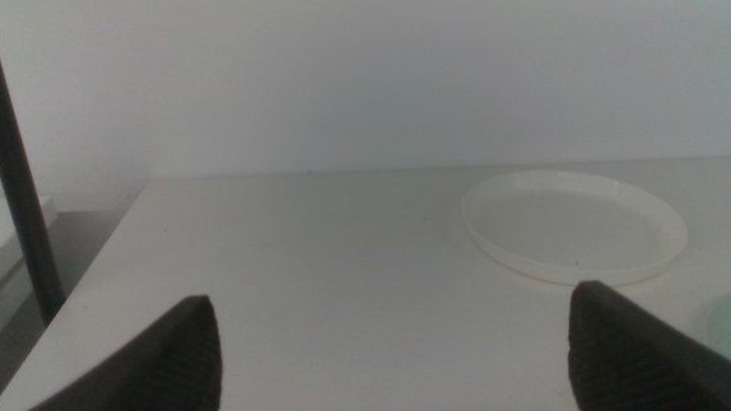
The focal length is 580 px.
I need to know whether the dark pole at (28, 220) is less than 0.97 meters from the hand's fingertips. True or false?
Answer:
true
What's the approach distance from the fingertips to the white bowl at (572, 227)?
Answer:
0.384 meters
For alignment with the white bowl at (572, 227), what lateral step should the arm take?
Answer:
0.174 meters right
